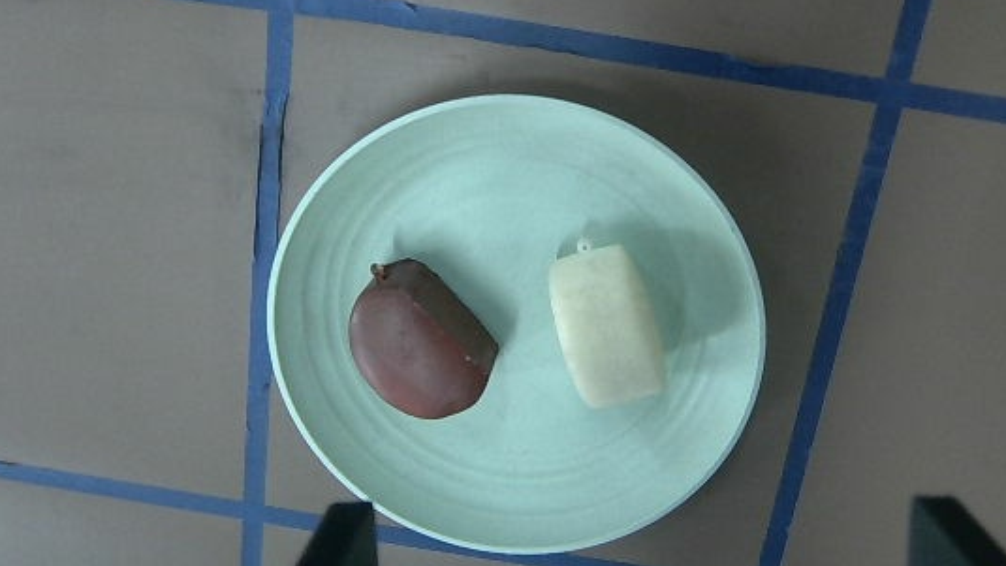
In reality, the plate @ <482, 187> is 8 inches wide.
